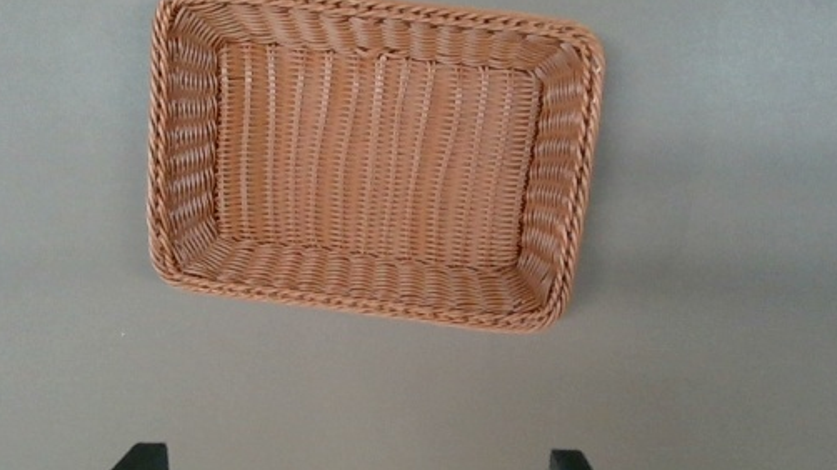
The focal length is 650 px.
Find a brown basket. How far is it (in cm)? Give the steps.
Location: (364, 154)
Edge pixels: (150, 130), (587, 181)
Apparent size = sqrt((587 - 150)**2 + (181 - 130)**2) = 440 px
Real size ~ 34.3 cm
Distance from the camera = focal length * real size / apparent size = 650 * 34.3 / 440 = 50.7 cm
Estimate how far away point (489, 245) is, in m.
0.571
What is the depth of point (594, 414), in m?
0.604
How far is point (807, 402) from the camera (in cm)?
59.3
